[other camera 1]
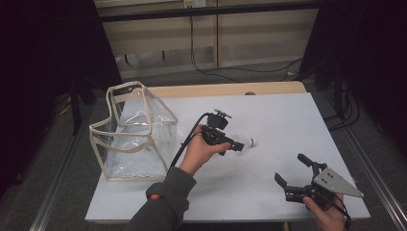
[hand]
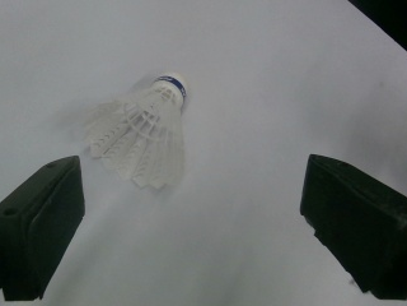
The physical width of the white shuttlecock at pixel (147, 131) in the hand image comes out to 7 centimeters.
